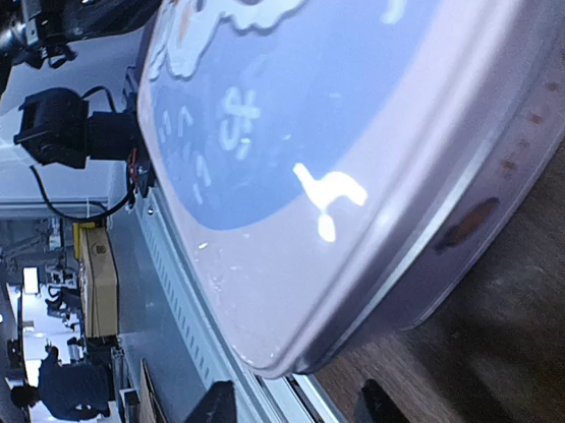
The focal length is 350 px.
The spot at pixel (41, 133) appears at a camera distance of 0.306 m.
Between the spot at pixel (223, 262) and the spot at pixel (290, 130), the one closer to the camera is the spot at pixel (290, 130).
Relative to the camera, the spot at pixel (113, 411) is deeper than the spot at pixel (276, 411) by 0.558 m.
The spot at pixel (358, 12) is at a depth of 0.048 m.
The estimated depth of the spot at pixel (507, 242) from the camera is 0.085 m.
